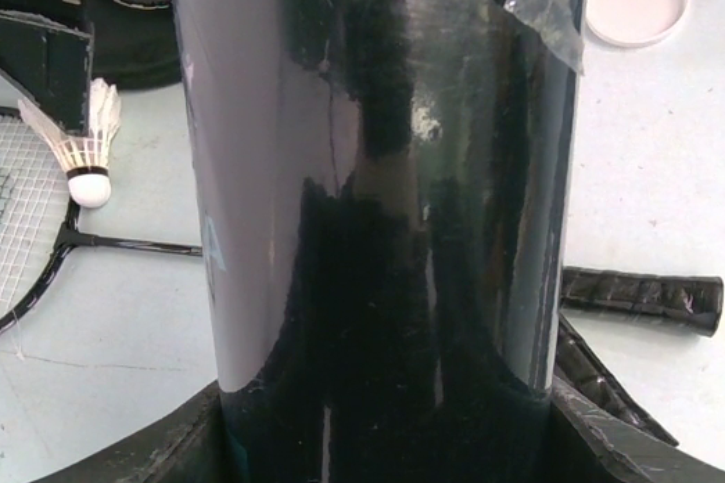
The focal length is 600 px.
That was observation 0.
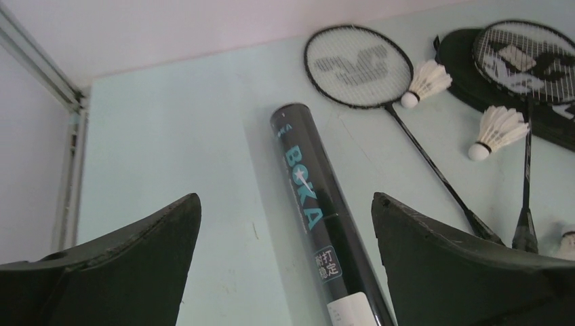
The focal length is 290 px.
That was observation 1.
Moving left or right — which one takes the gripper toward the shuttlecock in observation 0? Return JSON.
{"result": "left"}
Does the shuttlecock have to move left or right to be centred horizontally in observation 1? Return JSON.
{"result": "left"}
